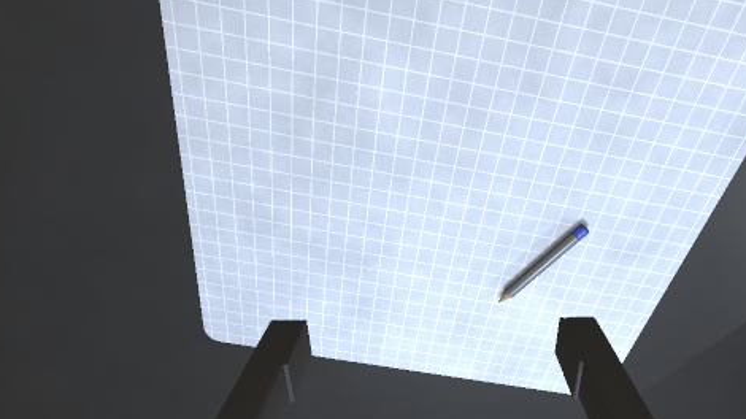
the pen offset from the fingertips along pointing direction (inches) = 8.2
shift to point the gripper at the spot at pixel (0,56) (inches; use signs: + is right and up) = [-11.0, +2.5]
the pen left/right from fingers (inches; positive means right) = +3.5
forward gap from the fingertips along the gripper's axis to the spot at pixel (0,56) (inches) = 8.4
